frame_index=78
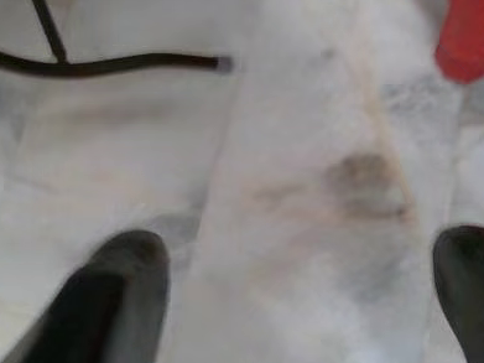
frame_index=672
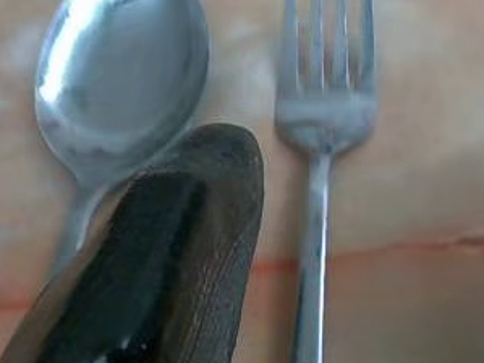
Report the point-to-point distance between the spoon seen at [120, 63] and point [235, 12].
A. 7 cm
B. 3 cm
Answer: B
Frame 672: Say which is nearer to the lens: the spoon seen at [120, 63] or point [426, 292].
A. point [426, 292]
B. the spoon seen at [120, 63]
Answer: A
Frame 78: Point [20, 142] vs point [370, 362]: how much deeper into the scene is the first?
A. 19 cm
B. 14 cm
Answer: A
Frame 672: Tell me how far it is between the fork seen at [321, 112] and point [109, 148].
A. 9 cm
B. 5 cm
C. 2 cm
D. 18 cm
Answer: B
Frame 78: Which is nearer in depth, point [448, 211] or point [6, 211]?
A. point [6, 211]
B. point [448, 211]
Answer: B
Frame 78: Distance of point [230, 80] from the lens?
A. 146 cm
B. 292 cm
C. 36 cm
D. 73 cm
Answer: D
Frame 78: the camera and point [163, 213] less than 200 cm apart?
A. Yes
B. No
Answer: A
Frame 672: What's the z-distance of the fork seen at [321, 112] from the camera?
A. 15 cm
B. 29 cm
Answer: A
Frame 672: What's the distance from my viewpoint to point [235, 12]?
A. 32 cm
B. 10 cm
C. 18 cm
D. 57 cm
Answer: C
